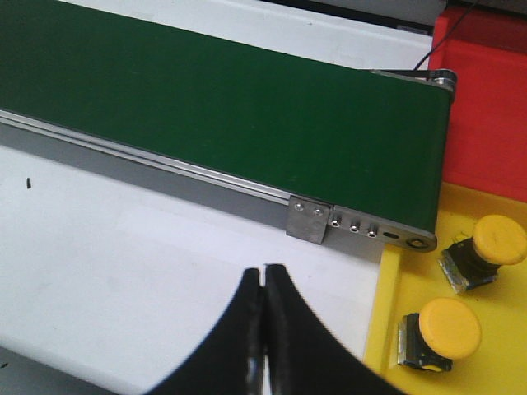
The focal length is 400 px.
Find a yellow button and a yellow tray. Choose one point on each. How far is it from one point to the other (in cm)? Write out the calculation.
Yellow button: pixel (449, 325), depth ≈ 25.7 cm
Yellow tray: pixel (412, 279), depth ≈ 35.1 cm
Gap across the image ≈ 1.5 cm
Depth gap = 35.1 − 25.7 = 9.4 cm
Straight-line distance = √(gap across the image² + depth gap²) = √(1.5² + 9.4²) = 9.5 cm
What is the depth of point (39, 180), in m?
0.41
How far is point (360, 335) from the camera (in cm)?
33.0
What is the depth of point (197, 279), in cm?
35.3
